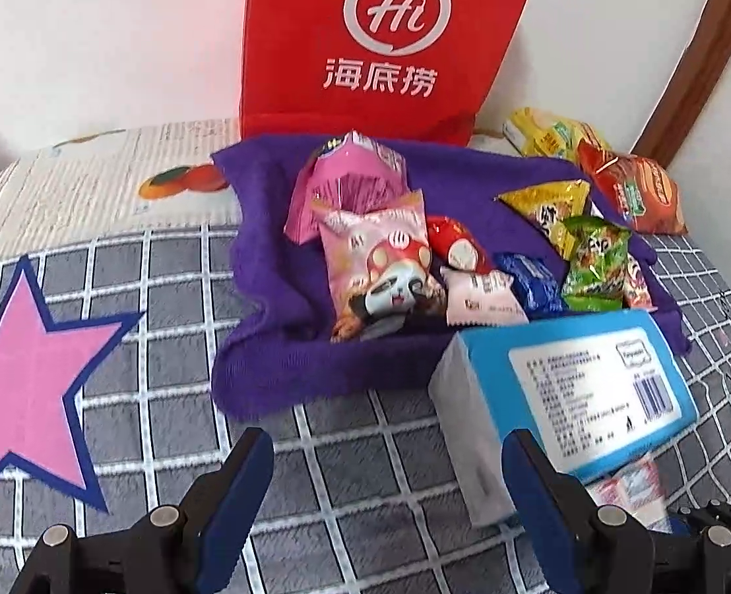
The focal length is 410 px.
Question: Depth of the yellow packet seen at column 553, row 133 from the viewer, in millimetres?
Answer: About 419 millimetres.

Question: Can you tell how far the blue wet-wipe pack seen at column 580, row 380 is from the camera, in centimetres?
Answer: About 17.9 centimetres.

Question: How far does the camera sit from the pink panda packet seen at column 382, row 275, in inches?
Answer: About 8.6 inches.

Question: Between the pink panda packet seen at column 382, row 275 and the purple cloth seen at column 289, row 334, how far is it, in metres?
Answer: About 0.060 metres.

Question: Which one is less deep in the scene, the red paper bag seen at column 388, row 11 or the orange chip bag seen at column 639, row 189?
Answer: The red paper bag.

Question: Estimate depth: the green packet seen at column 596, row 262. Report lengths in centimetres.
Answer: About 27.4 centimetres.

